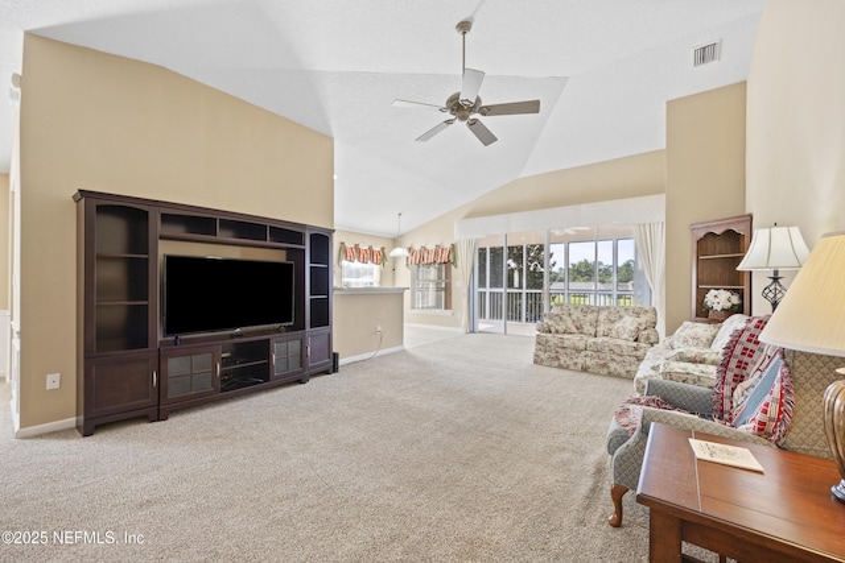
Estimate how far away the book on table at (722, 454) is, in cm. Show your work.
Opposite edges: (690, 447), (760, 463)
Real size: about 25.1 cm
Size in pixels = sqrt((760 - 690)^2 + (463 - 447)^2) = 72 px
Focal length: about 380 px
Distance from the camera = focal length * real size / size in pixels = 380 * 25.1 / 72 = 132.5 cm
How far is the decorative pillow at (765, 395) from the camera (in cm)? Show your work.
Opposite edges: (782, 352), (749, 433)
Real size: about 36.1 cm
Size in pixels = sqrt((782 - 749)^2 + (433 - 352)^2) = 87 px
Distance from the camera = focal length * real size / size in pixels = 380 * 36.1 / 87 = 157.7 cm
